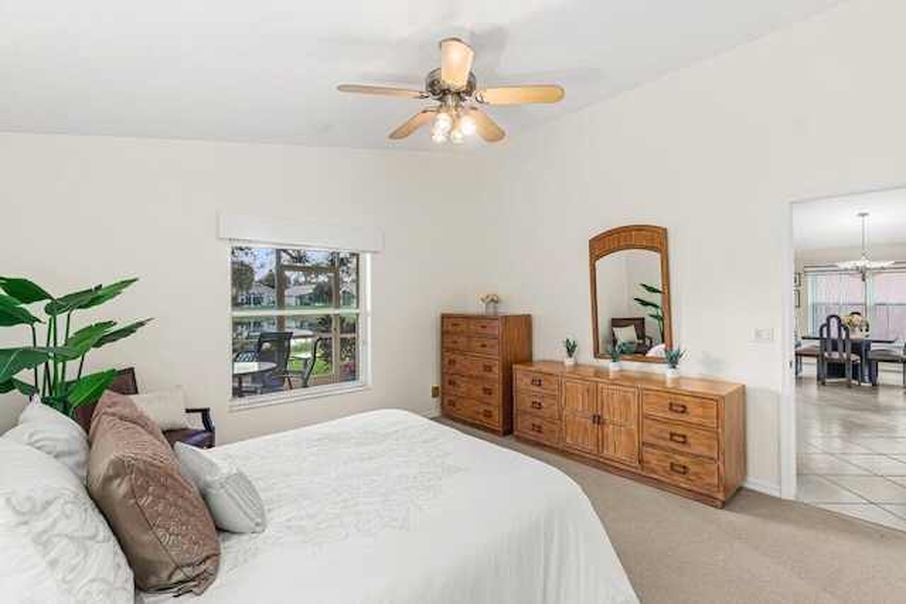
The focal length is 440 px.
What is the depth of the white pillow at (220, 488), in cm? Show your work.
Edges: (174, 445), (264, 530)
Physical span ≈ 40.4 cm
Span in the image = √((264 − 174)² + (530 − 445)²) = 124 px
Distance from the camera = focal length × physical span ÷ span in the image = 440 × 40.4 ÷ 124 = 143.4 cm
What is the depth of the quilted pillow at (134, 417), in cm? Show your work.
Edges: (89, 437), (168, 442)
Physical span ≈ 30.7 cm
Span in the image = √((168 − 89)² + (442 − 437)²) = 79 px
Distance from the camera = focal length × physical span ÷ span in the image = 440 × 30.7 ÷ 79 = 171.0 cm
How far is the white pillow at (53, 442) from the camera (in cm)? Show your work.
Edges: (4, 433), (85, 480)
Physical span ≈ 30.8 cm
Span in the image = √((85 − 4)² + (480 − 433)²) = 94 px
Distance from the camera = focal length × physical span ÷ span in the image = 440 × 30.8 ÷ 94 = 144.2 cm
